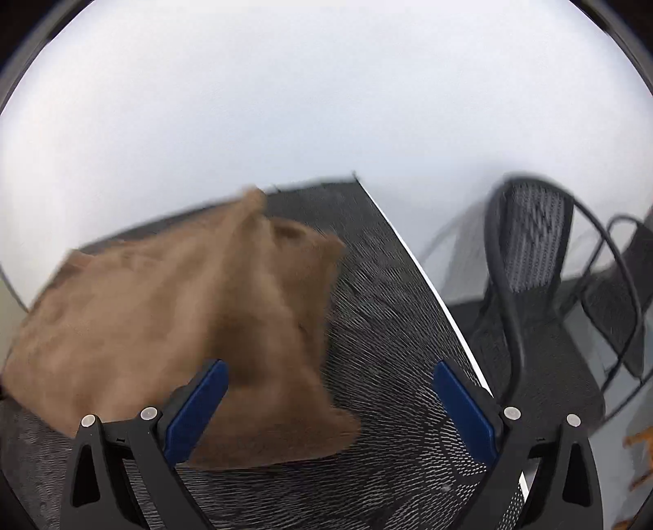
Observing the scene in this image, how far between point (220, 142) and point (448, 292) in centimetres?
70.3

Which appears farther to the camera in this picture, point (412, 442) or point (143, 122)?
point (143, 122)

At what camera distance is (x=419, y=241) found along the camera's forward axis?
0.567 m

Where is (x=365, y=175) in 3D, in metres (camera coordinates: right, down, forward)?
(0.065, -0.198, 0.454)

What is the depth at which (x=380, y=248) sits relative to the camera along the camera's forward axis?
0.891ft

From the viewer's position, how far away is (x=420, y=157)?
1.450ft

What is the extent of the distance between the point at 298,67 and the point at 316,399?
459mm

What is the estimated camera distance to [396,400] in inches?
5.72

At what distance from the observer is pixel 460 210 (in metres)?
0.534

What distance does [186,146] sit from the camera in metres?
0.353

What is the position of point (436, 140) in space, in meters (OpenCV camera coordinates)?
(0.212, -0.279, 0.421)

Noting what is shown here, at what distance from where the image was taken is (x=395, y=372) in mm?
161

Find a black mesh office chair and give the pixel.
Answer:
(535, 277)

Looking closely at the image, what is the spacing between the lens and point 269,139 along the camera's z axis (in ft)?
1.259

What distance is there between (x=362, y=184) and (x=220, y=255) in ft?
1.145

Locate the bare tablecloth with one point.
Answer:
(388, 326)

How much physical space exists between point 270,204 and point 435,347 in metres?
0.330

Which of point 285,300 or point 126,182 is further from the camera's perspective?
point 126,182

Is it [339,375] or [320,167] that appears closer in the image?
[339,375]
